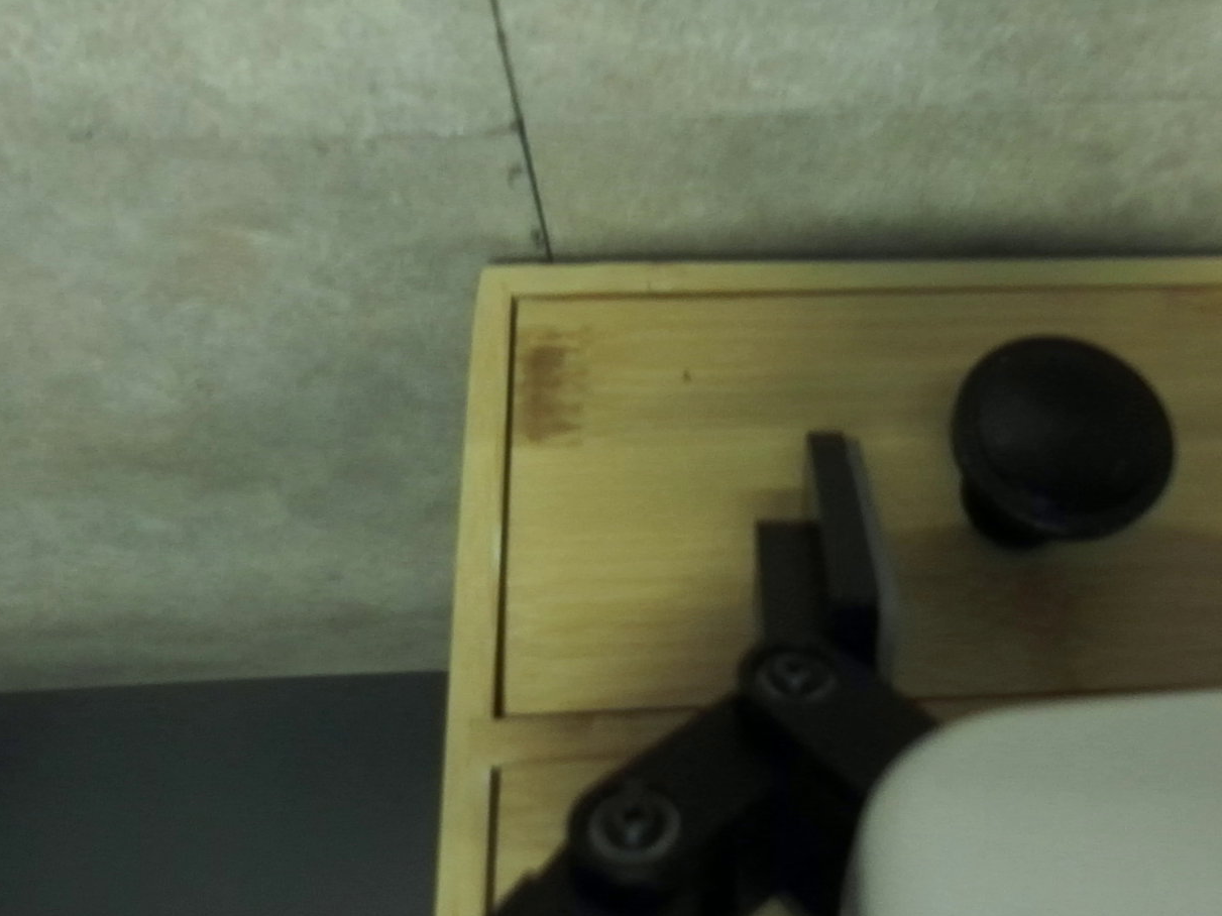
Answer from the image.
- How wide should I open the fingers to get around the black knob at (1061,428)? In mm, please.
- 33 millimeters
